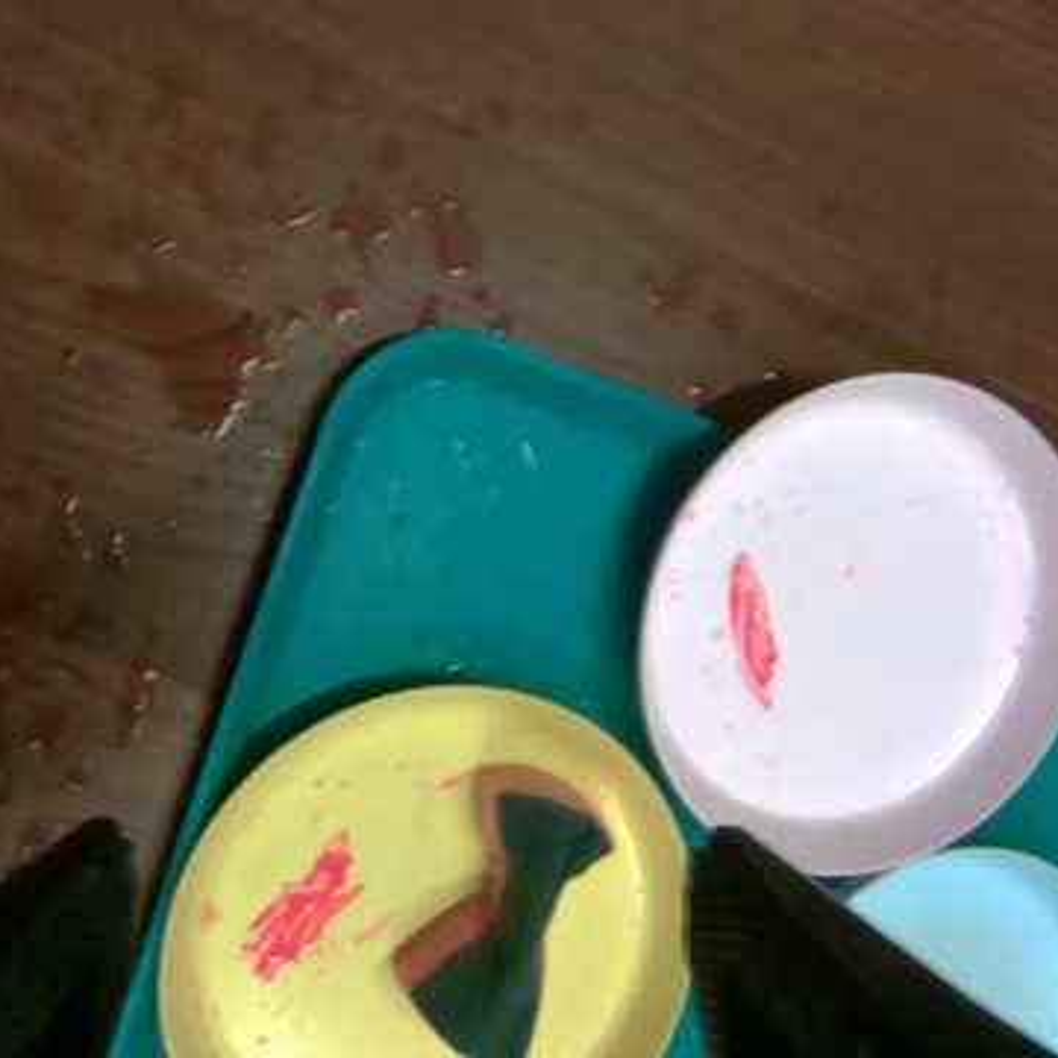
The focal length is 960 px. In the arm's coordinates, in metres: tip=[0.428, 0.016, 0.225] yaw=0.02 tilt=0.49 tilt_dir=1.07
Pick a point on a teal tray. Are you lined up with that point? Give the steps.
Teal tray: at (501, 471)
Going straight down, the gripper lands at: (232, 605)
Offset right in the image ≈ 0.092 m
Offset up in the image ≈ 0.046 m
Image right, in the arm's axes = (cos(yaw), sin(yaw)) = (cos(0.02), sin(0.02)) = (1.000, 0.020)
Image up, in the arm's axes = (-sin(yaw), cos(yaw)) = (-0.020, 1.000)
Move = offset right × image right + offset up × image up = 0.092 × (1.000, 0.020) + 0.046 × (-0.020, 1.000) = (0.091, 0.048) m
Goal = tip + move = (0.428, 0.016) + (0.091, 0.048) = (0.519, 0.064) m
Length of the move = √(0.091² + 0.048²) = 0.103 m
Lined up (within 0.02 m)? 0.103 ≥ 0.02, so no
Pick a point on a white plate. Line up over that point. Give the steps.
White plate: at (891, 504)
Going straight down, the gripper lands at: (232, 605)
Offset right in the image ≈ 0.240 m
Offset up in the image ≈ 0.036 m
Image right, in the arm's axes = (cos(yaw), sin(yaw)) = (cos(0.02), sin(0.02)) = (1.000, 0.020)
Image up, in the arm's axes = (-sin(yaw), cos(yaw)) = (-0.020, 1.000)
Move = offset right × image right + offset up × image up = 0.240 × (1.000, 0.020) + 0.036 × (-0.020, 1.000) = (0.239, 0.041) m
Goal = tip + move = (0.428, 0.016) + (0.239, 0.041) = (0.667, 0.057) m
Length of the move = √(0.239² + 0.041²) = 0.242 m
Lined up before moving (within 0.02 m)? 0.242 ≥ 0.02, so no
